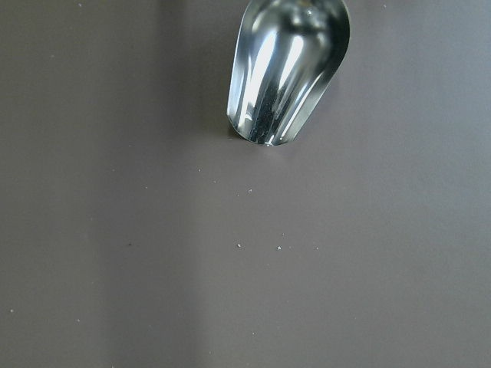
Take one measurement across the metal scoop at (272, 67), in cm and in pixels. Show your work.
True span: about 9.1 cm
Edges: (233, 61), (331, 77)
Span in the image = sqrt((331 - 233)^2 + (77 - 61)^2) = 99 px
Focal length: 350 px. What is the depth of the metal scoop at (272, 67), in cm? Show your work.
Depth = focal length * true span / span in the image = 350 * 9.1 / 99 = 32.2 cm
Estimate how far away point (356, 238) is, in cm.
35.3
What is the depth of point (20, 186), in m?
0.345
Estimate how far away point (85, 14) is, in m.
0.348
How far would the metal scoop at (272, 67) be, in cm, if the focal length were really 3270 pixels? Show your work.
Depth = focal length * true span / span in the image = 3270 * 9.1 / 99 = 300.6 cm
